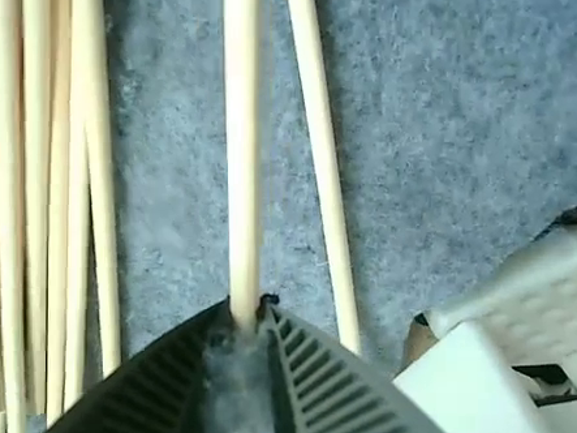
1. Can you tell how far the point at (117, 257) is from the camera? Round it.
17 cm
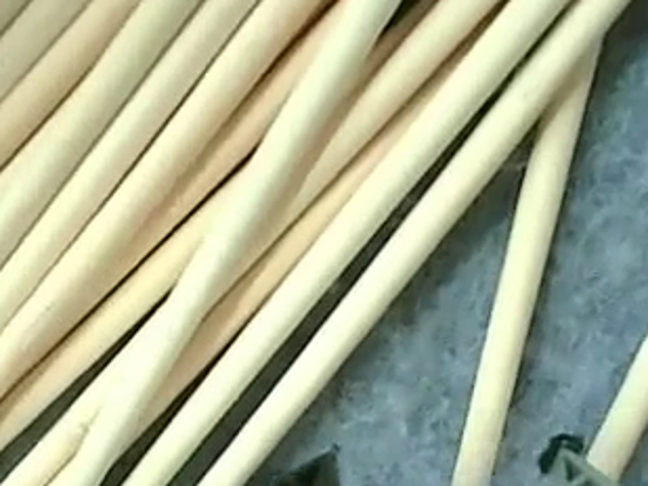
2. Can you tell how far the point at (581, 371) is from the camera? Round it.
14 cm
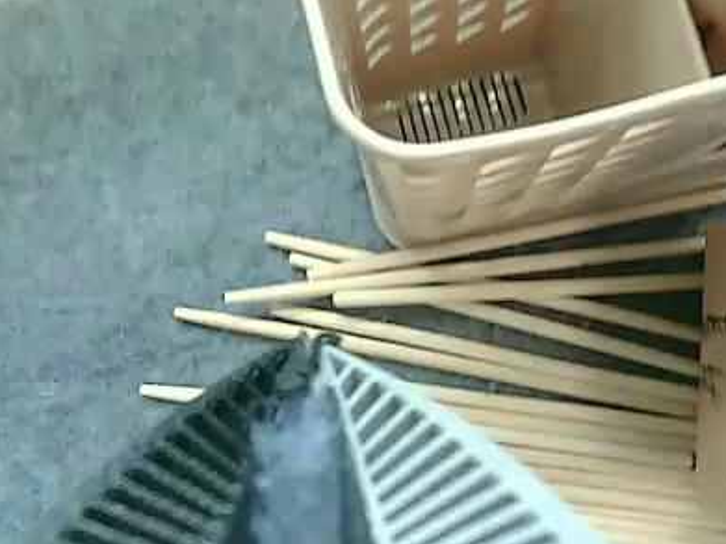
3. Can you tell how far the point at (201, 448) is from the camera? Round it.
11 cm
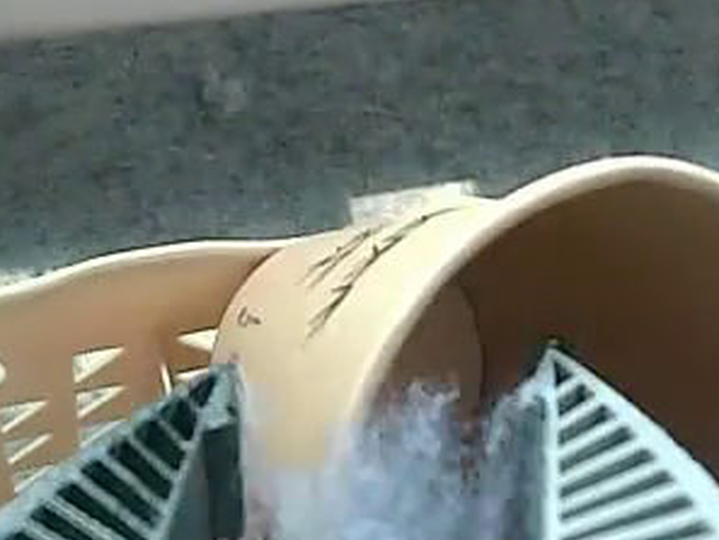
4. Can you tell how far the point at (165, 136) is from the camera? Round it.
41 cm
